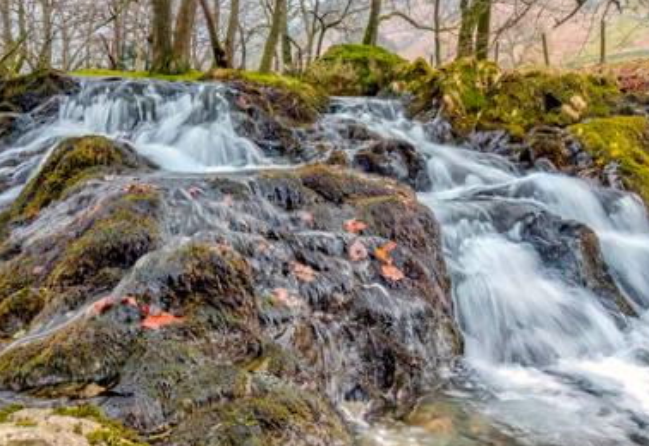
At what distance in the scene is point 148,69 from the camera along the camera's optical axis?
397 cm

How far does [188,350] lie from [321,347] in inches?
27.6

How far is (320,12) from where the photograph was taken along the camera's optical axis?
3.92 m

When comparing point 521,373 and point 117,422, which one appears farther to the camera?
point 521,373

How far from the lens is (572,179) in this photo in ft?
14.0

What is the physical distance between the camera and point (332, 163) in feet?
13.2

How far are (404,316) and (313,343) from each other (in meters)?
0.58

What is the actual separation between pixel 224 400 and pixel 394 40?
112 inches

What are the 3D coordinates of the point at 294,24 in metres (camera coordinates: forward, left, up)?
(4.00, 0.20, 1.25)

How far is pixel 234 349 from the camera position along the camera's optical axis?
251 cm

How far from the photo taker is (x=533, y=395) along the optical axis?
3.11 m

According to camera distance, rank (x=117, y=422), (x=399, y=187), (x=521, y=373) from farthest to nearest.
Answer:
(x=399, y=187), (x=521, y=373), (x=117, y=422)

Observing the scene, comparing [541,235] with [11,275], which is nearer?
[11,275]

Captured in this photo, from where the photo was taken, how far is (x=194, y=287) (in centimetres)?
259

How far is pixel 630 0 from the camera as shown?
366cm

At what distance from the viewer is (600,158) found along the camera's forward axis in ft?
14.4

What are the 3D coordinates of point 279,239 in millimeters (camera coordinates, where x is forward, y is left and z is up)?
(3250, 245, -88)

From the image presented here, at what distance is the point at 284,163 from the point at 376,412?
1.89 metres

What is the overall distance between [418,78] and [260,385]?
321 cm

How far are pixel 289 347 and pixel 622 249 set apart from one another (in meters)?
2.35

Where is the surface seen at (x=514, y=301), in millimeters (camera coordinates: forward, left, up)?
(3645, -1070, -452)

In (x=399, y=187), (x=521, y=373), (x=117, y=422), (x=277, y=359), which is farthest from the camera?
(x=399, y=187)

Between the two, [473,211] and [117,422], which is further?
[473,211]
